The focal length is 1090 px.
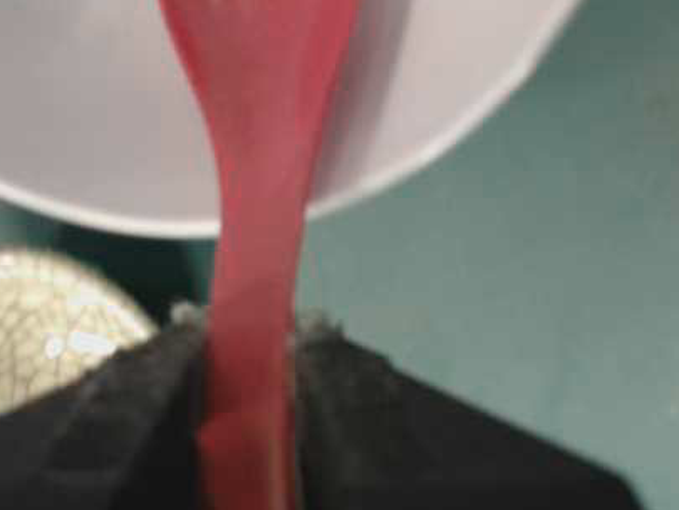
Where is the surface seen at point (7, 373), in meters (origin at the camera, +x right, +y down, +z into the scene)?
(-0.082, 0.029, 0.265)

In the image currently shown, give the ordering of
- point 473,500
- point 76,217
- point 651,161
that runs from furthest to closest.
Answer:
point 651,161, point 76,217, point 473,500

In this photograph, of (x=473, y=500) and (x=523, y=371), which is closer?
(x=473, y=500)

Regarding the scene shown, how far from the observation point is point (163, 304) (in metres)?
0.270

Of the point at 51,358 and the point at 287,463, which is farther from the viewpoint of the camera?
the point at 51,358

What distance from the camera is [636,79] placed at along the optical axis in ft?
0.729

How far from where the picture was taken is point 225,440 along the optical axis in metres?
0.144

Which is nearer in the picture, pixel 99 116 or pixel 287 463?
pixel 287 463

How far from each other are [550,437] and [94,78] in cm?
14.0

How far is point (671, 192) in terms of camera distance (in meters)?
0.232

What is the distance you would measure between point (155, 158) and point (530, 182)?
8.4cm

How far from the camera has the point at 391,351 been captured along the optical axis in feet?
0.871

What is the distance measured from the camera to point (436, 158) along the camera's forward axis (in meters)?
0.238

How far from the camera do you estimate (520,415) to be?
267 mm

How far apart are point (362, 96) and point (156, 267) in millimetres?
94

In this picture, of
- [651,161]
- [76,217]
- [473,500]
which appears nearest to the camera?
[473,500]

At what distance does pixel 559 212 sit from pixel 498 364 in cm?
4.3

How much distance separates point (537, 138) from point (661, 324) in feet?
0.172

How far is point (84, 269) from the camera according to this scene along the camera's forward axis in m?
0.250

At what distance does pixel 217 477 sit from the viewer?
0.142 metres

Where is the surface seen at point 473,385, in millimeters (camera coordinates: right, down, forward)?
(32, 31, 265)

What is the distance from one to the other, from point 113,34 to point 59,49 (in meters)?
0.011

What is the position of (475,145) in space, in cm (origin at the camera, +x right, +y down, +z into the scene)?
(2.9, -2.3, 23.5)
